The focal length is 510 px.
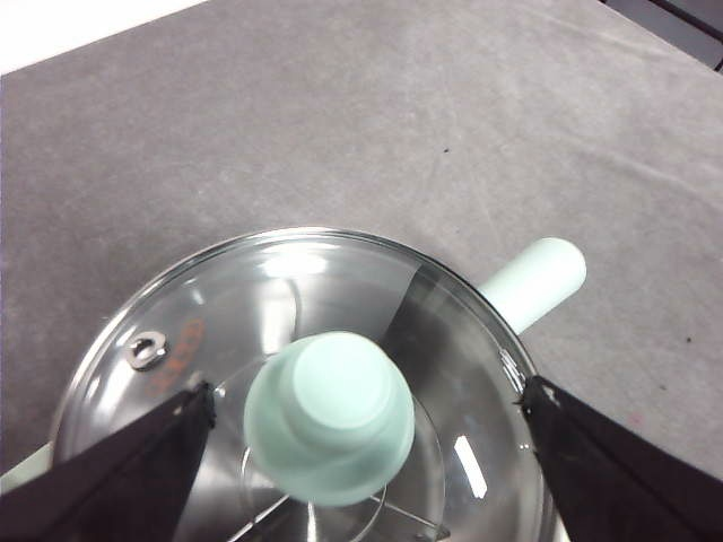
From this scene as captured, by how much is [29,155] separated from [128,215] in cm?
9.3

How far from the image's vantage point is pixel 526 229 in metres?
0.419

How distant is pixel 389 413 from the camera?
0.135 meters

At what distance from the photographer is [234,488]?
0.164m

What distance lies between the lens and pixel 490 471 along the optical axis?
17.6 cm

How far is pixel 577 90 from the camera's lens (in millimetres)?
532

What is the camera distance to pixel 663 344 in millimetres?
381

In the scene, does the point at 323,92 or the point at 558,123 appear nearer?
the point at 323,92

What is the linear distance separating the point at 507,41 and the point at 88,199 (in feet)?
1.467

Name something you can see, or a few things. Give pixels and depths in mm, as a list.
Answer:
- knob (329, 419): 129 mm

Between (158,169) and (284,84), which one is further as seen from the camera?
(284,84)

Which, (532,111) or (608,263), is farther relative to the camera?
(532,111)

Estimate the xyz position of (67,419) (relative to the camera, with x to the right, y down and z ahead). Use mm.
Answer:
(-90, 44, 153)

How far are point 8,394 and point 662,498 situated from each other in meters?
0.328

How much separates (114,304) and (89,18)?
275mm

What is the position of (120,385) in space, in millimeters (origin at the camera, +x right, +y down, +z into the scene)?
(-79, 36, 163)

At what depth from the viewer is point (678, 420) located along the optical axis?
0.349 m

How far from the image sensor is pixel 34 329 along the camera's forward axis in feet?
1.019
